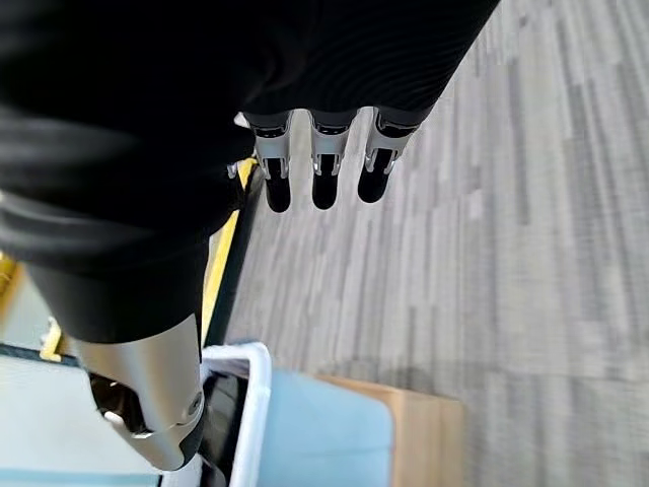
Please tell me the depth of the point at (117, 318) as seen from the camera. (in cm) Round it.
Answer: 7
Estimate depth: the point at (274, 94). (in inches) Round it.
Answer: 3
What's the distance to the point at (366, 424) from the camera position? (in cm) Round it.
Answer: 51
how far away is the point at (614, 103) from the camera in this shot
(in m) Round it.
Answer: 0.56
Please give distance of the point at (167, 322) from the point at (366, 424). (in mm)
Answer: 515
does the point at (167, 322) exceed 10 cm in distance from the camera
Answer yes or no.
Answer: no
